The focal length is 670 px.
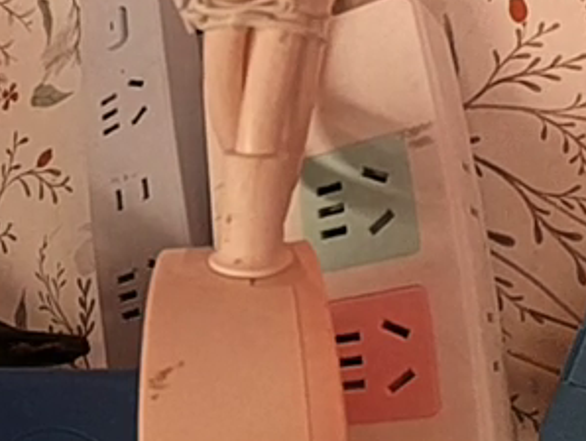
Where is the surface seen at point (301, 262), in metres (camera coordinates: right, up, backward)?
(0.001, -0.007, -0.112)

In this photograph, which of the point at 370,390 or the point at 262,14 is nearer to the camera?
the point at 262,14

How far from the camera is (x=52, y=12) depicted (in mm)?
320

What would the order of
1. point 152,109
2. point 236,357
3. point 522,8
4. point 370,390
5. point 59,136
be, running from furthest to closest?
point 59,136, point 152,109, point 522,8, point 370,390, point 236,357

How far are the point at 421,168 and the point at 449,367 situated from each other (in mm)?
52

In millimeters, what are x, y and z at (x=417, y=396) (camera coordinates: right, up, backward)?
(32, -44, -163)

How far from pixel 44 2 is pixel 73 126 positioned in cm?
8.7

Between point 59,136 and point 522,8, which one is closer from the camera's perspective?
point 522,8

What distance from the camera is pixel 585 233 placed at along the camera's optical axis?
0.582 ft

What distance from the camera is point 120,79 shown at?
242 millimetres

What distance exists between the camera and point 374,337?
172 mm

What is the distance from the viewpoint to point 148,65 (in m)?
0.24

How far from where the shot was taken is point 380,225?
177 mm

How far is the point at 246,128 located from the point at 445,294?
0.272 feet

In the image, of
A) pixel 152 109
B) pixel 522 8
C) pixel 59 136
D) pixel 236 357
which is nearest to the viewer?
pixel 236 357

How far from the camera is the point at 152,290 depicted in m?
0.10

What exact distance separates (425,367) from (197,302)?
0.273ft

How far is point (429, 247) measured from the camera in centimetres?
16.9

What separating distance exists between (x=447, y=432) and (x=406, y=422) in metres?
0.01

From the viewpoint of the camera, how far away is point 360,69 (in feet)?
0.62

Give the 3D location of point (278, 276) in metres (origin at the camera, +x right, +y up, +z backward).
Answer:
(-0.002, -0.009, -0.107)

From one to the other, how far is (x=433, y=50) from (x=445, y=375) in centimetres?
8.9

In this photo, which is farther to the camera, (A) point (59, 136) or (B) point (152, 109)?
(A) point (59, 136)
